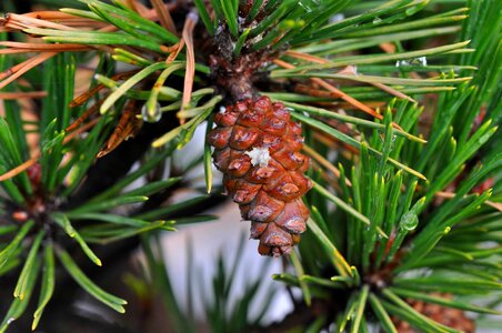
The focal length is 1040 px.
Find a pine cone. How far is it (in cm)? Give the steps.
Pixel: (263, 170)
Edges: (244, 100), (287, 253)
Size in the image = √((287 - 244)² + (253 - 100)²) = 159 px
Real size ≈ 4.4 cm
Depth = focal length × real size / size in the image = 1040 × 4.4 / 159 = 28.8 cm
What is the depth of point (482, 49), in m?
0.312
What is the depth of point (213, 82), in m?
0.305
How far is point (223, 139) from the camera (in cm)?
28.9
